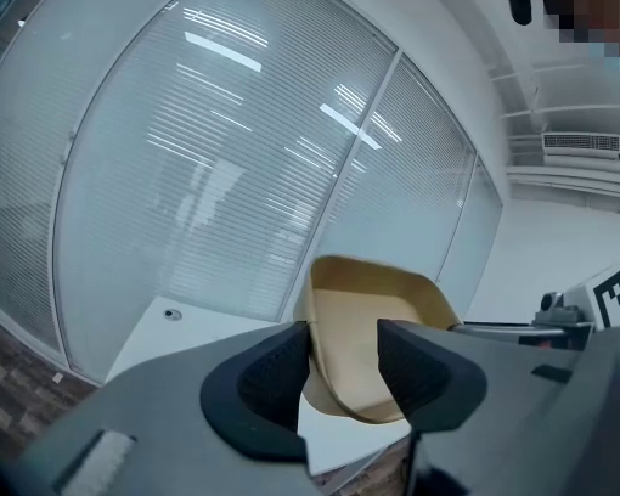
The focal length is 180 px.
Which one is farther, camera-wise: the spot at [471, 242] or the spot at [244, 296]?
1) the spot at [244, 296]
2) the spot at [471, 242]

2)

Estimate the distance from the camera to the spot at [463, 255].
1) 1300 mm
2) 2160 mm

1)

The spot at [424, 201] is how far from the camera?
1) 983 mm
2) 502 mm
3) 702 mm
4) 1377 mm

1)

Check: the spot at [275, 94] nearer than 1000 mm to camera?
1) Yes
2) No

1)

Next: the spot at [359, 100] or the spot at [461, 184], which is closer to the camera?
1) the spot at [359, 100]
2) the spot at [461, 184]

1)

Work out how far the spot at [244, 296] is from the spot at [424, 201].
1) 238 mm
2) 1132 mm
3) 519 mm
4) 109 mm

2)

